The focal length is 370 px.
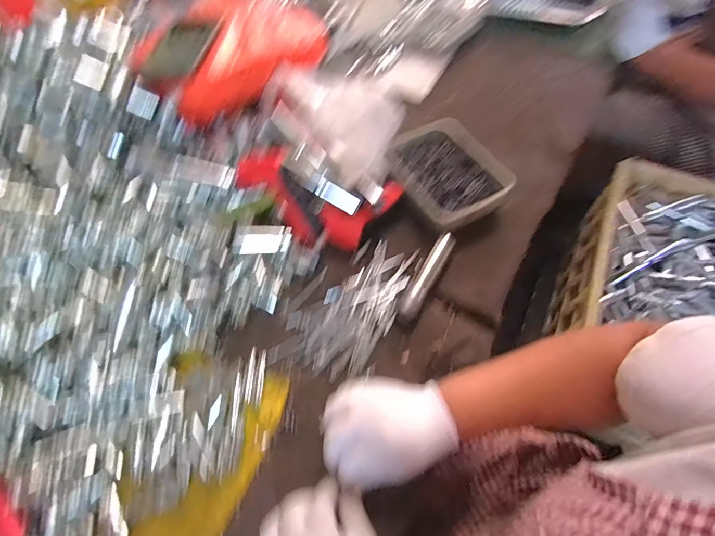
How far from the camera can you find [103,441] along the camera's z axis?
402 mm

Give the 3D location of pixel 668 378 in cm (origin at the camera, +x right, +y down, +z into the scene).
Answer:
(25.3, 9.0, 29.9)

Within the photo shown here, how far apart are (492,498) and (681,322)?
29.0cm

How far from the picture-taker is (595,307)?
615mm

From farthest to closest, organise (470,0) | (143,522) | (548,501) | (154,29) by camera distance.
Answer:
(470,0) → (154,29) → (143,522) → (548,501)

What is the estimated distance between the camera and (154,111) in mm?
535

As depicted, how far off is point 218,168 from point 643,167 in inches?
32.80

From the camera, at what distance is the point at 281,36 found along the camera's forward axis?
0.566 metres

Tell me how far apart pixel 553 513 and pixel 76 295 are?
51.4 cm

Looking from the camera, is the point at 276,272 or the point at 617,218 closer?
the point at 276,272

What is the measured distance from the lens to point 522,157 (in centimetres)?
63.6

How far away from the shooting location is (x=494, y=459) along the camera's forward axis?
1.574 ft

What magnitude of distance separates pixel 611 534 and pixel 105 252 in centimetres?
54.5

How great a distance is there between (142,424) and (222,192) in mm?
294

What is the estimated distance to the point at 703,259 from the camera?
663 millimetres

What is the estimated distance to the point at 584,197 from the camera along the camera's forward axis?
1.028m

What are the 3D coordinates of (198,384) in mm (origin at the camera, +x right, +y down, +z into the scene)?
(-188, 137, 434)

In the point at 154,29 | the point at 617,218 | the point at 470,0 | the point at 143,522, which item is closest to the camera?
the point at 143,522

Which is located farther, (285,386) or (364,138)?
(364,138)

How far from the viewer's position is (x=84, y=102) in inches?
19.63

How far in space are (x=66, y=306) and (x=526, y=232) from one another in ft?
1.948

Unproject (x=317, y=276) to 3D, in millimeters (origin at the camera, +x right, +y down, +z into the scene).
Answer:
(-55, 11, 505)
